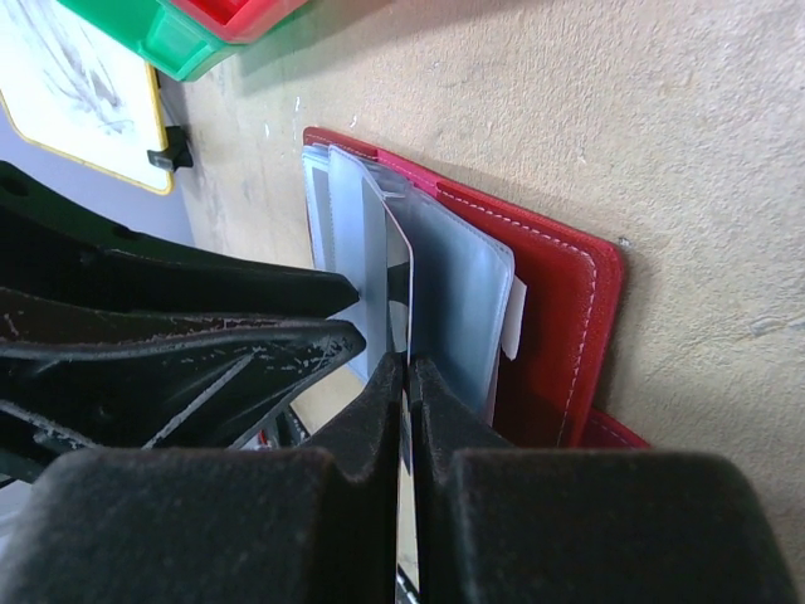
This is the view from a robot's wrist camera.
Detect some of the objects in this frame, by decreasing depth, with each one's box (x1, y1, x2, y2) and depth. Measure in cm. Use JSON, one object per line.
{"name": "whiteboard", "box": [0, 0, 174, 194], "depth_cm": 45.9}
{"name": "green plastic container", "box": [58, 0, 243, 81], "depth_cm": 22.3}

